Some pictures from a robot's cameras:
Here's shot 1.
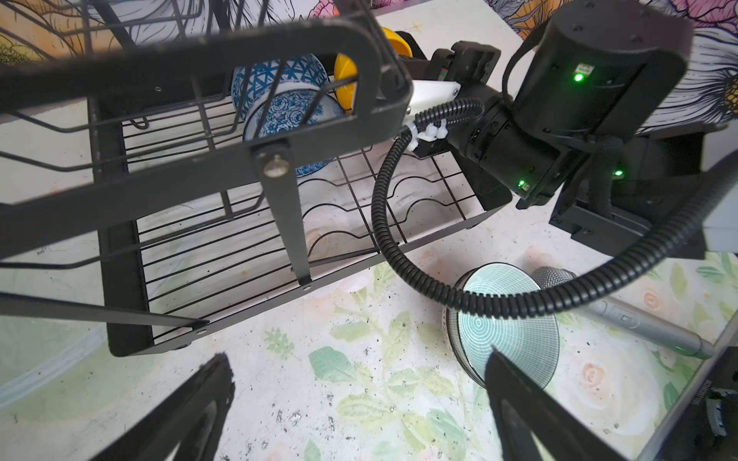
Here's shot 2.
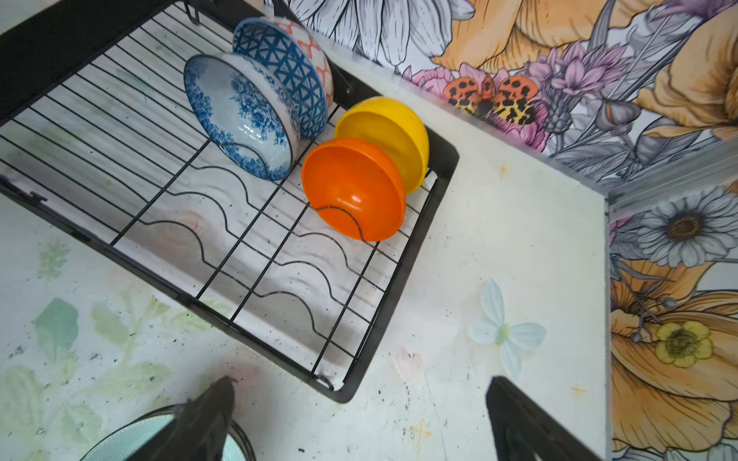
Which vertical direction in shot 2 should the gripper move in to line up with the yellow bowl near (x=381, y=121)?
up
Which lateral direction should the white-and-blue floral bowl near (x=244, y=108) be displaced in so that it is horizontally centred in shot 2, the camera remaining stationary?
right
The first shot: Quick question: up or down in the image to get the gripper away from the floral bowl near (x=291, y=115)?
down
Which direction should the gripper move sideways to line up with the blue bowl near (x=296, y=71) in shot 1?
left
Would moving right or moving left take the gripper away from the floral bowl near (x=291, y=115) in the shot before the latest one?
right
